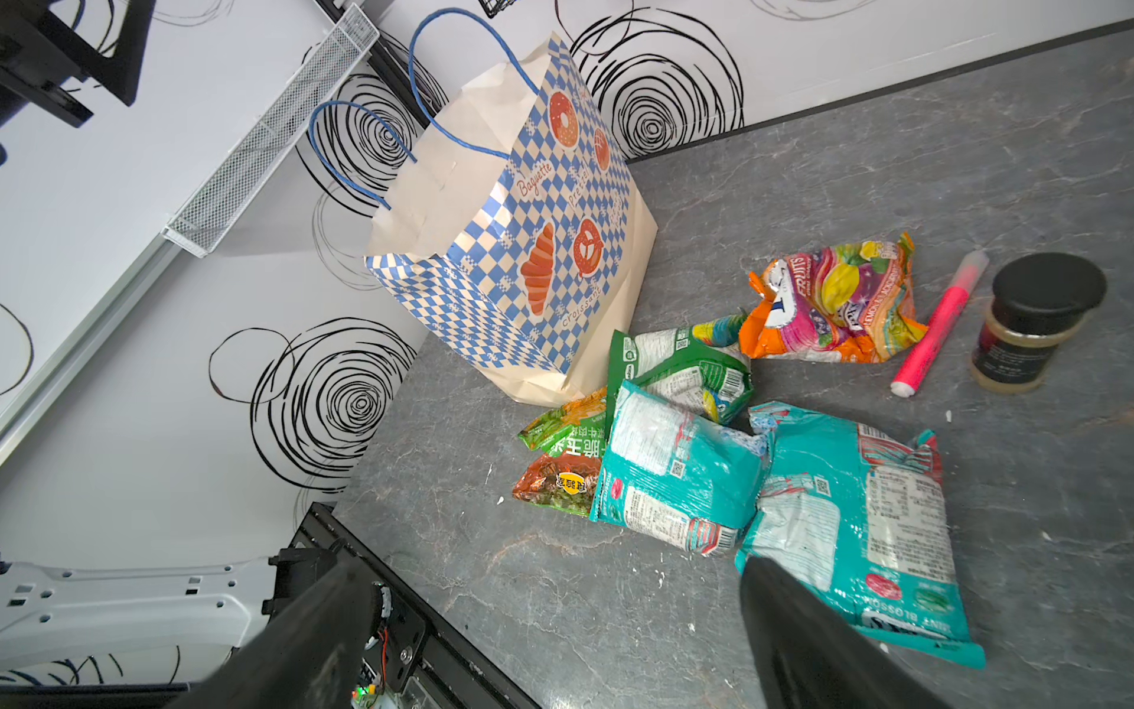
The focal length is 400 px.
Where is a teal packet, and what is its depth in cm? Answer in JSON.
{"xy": [683, 474], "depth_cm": 32.4}
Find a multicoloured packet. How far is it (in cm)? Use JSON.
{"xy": [836, 308], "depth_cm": 35.0}
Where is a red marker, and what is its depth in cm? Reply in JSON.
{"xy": [907, 382], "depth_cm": 31.4}
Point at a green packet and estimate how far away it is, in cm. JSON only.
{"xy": [687, 365], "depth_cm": 37.8}
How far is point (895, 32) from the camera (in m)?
0.459
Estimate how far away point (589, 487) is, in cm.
39.6
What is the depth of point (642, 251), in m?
0.517
